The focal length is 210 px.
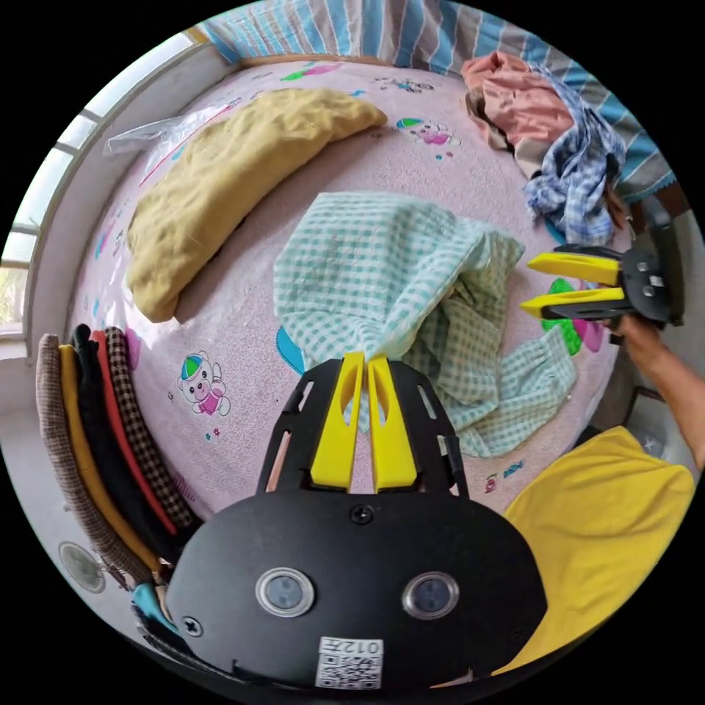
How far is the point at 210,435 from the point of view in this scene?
0.385 m

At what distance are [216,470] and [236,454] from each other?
96 millimetres

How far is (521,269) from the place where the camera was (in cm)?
27.0

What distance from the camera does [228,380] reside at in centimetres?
37.4

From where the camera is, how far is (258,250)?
0.358 meters

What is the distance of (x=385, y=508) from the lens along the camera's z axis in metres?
0.049

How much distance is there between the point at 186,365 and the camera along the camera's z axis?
15.28 inches

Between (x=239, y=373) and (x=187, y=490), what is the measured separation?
17.39 inches

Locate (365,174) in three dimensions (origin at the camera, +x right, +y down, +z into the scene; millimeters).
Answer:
(20, -382, 325)

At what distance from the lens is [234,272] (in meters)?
0.365

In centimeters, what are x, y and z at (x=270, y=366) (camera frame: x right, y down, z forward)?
(-15.5, 1.3, 36.1)

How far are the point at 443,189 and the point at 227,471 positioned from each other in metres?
0.747

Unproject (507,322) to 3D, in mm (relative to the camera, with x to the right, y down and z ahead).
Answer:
(255, -64, 291)

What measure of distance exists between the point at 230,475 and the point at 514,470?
0.615 metres

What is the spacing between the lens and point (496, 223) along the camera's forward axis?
0.924 ft

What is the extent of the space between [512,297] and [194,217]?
0.607 meters

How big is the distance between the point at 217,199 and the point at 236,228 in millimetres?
92

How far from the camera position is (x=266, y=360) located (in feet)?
1.186
